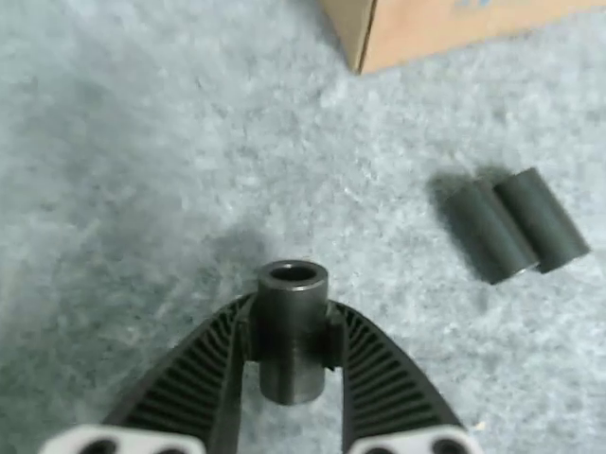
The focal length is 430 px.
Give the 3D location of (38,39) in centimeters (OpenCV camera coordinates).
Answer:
(-11.3, -7.7, 17.4)

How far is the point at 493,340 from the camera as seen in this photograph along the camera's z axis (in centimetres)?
14.7

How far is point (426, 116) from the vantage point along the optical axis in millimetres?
172

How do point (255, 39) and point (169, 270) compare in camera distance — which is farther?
point (255, 39)

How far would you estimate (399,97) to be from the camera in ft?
0.572

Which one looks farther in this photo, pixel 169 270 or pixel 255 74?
pixel 255 74

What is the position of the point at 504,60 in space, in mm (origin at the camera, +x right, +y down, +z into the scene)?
(81, -72, 183)

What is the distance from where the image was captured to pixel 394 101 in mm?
174

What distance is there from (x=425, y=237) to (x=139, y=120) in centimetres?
11.8

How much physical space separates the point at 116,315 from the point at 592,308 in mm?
165

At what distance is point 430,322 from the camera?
0.484ft

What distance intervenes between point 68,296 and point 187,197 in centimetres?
5.1

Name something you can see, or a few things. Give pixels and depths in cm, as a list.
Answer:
- short black cylindrical sleeve (290, 363): 11.1 cm

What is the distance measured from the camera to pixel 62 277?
0.146 m

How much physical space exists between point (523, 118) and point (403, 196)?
0.062 metres

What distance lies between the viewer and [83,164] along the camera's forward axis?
6.25 inches

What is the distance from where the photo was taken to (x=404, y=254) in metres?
0.154
